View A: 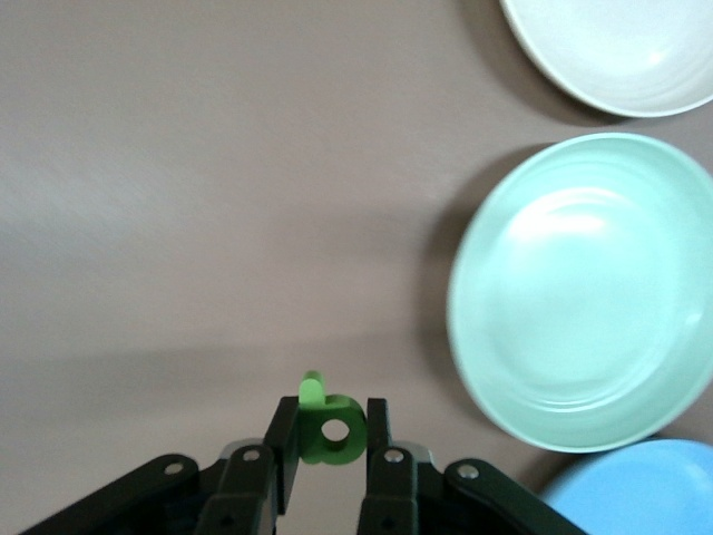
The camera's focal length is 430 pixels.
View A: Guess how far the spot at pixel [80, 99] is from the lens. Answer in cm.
22.6 centimetres
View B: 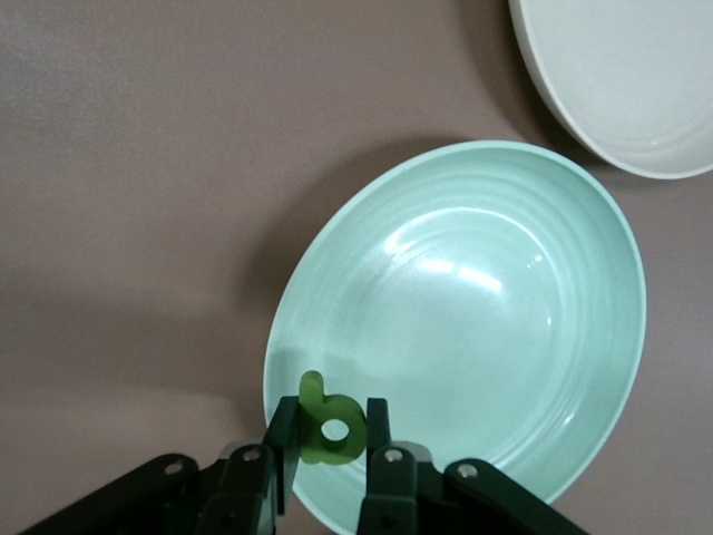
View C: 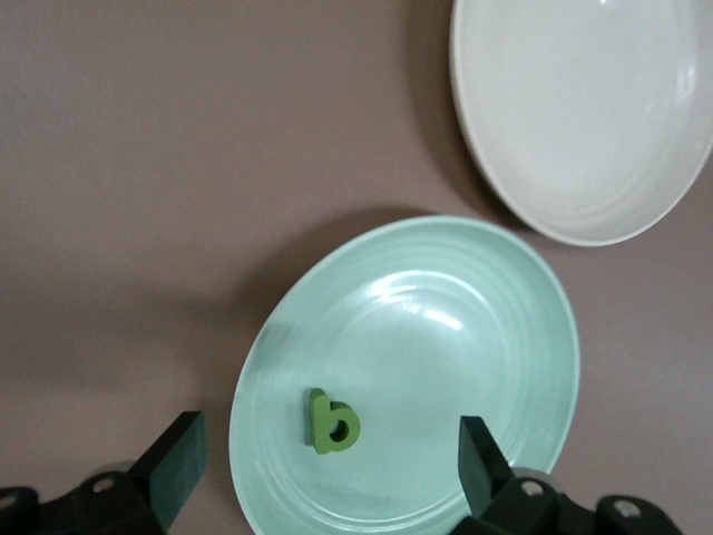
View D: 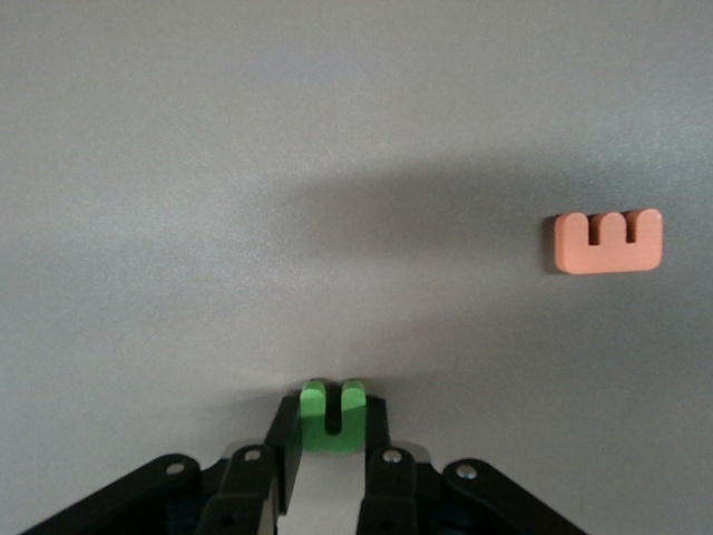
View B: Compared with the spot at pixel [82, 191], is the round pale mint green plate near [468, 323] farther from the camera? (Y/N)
Y
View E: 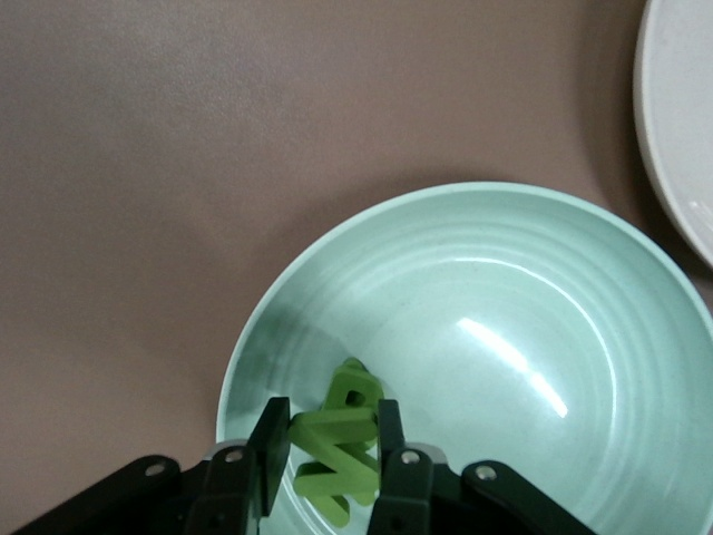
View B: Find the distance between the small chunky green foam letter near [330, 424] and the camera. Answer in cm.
16.5 centimetres
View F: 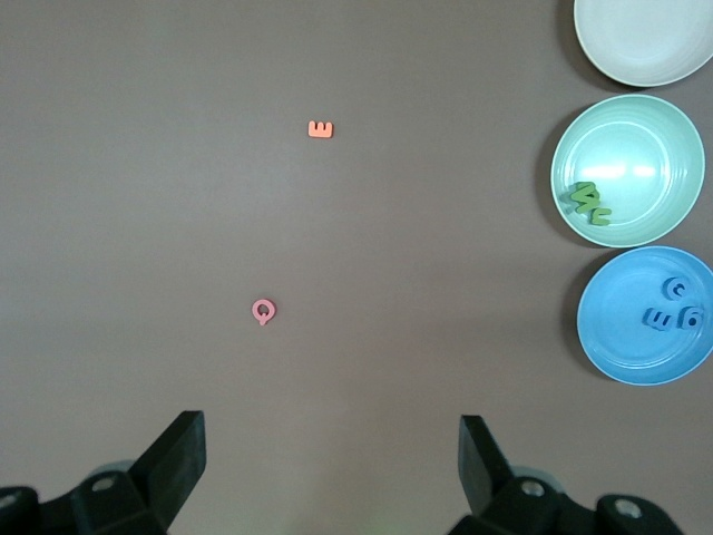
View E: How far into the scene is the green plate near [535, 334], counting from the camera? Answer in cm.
18.2 centimetres
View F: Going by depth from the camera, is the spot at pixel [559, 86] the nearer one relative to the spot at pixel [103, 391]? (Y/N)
Y
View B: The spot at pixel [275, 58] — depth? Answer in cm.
16.9 centimetres
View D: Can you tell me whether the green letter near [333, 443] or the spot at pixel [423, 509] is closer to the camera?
the spot at pixel [423, 509]
